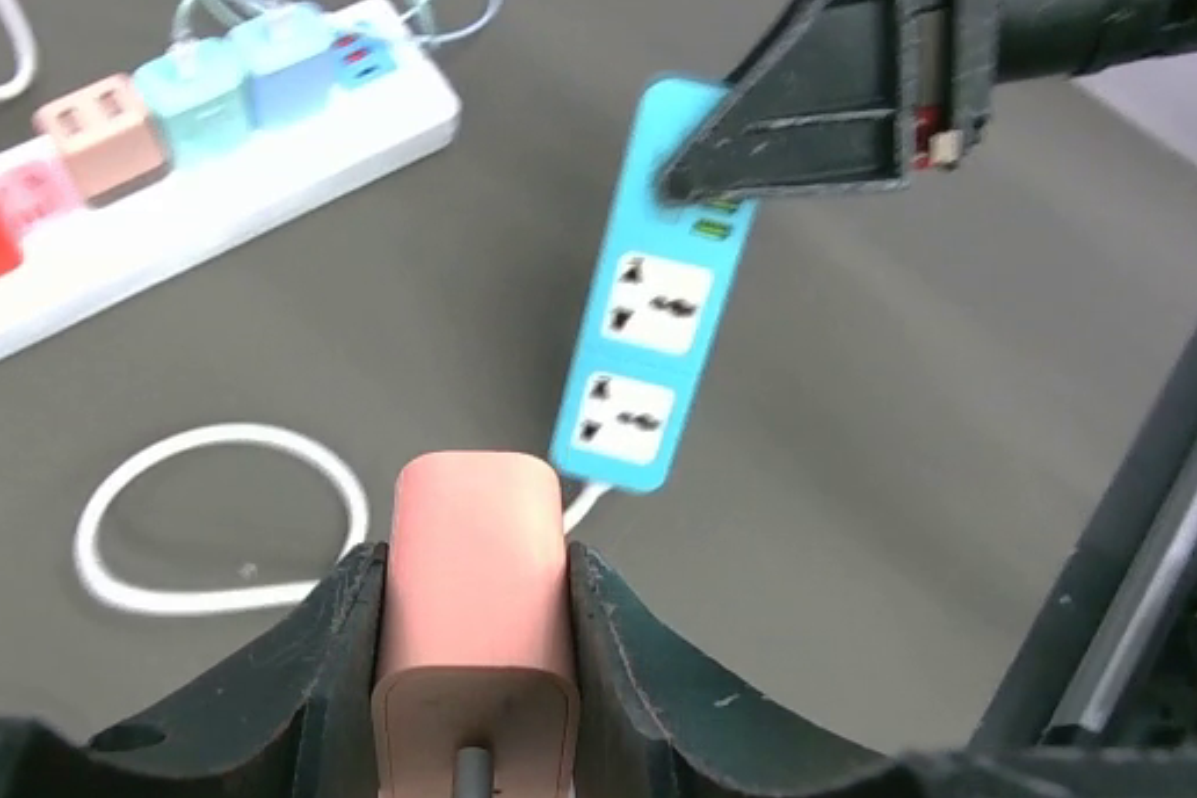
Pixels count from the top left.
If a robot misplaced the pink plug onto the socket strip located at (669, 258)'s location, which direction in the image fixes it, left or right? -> Left.
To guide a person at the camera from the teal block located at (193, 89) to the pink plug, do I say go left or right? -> Right.
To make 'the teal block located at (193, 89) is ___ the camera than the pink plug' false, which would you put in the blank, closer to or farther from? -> Closer to.
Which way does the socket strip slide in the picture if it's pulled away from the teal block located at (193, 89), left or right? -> Right.
